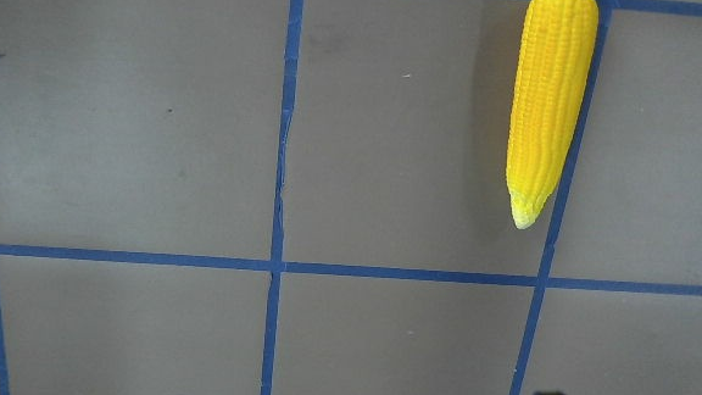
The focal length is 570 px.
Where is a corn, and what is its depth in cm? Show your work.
Location: (562, 16)
Opposite edges: (513, 98), (579, 110)
Size in pixels = √((579 - 513)² + (110 - 98)²) = 67 px
Real size ≈ 4.7 cm
Depth = focal length × real size / size in pixels = 570 × 4.7 / 67 = 40.0 cm
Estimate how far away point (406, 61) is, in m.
0.436
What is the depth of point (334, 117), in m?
0.448
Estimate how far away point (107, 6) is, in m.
0.417
